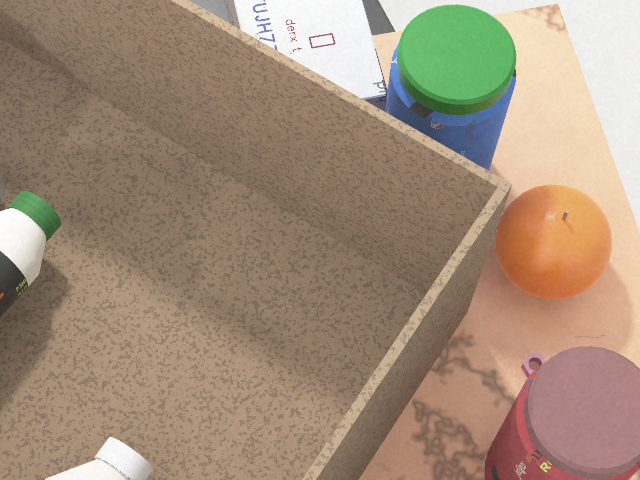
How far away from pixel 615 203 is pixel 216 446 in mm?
295

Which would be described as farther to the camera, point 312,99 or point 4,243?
point 4,243

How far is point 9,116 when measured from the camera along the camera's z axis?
2.659 ft

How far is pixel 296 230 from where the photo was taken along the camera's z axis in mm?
781

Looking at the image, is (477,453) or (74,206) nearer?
(477,453)

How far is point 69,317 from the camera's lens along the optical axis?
0.754 metres

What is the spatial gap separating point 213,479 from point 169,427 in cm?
4.0

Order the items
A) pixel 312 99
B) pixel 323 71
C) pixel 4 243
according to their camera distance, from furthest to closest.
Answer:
pixel 323 71, pixel 4 243, pixel 312 99

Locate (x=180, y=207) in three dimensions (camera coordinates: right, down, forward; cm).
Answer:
(-8.7, -2.0, 78.6)

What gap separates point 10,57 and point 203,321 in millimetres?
229

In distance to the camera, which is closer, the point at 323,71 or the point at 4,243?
the point at 4,243

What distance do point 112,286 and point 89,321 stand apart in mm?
26

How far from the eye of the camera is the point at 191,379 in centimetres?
73.9

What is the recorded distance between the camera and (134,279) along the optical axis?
2.509ft

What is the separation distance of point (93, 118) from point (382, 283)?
0.713 feet

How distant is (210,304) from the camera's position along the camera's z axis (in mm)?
759

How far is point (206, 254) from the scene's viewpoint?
0.773 metres

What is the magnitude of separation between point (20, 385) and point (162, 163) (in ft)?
0.546

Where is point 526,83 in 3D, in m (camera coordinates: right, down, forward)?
(0.137, -0.104, 0.833)

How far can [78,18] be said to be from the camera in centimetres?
73.6

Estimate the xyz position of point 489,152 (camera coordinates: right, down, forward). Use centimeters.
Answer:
(10.0, -5.1, 73.6)

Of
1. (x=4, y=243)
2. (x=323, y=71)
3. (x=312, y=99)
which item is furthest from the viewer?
(x=323, y=71)

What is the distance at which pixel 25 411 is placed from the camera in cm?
72.9
